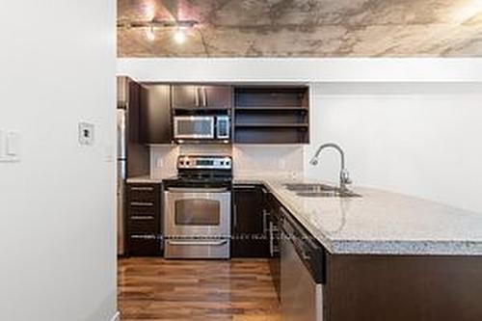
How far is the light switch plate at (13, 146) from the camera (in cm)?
151.3
